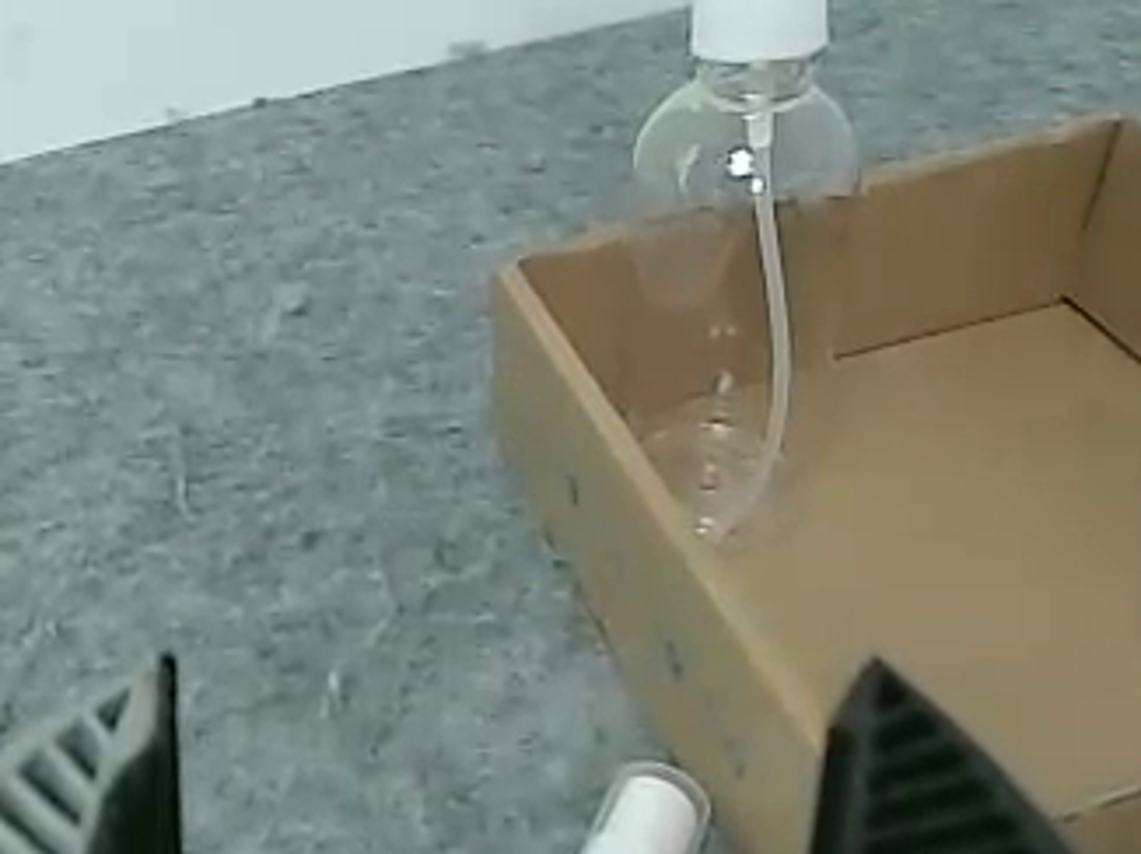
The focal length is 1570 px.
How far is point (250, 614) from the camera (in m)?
0.30
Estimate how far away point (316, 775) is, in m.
0.28
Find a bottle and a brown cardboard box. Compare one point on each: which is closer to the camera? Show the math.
Bottle: pixel (743, 166), depth ≈ 27.4 cm
Brown cardboard box: pixel (1069, 295), depth ≈ 35.1 cm
Comparison: 27.4 < 35.1
Closer to the camera: bottle
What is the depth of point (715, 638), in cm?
24.1
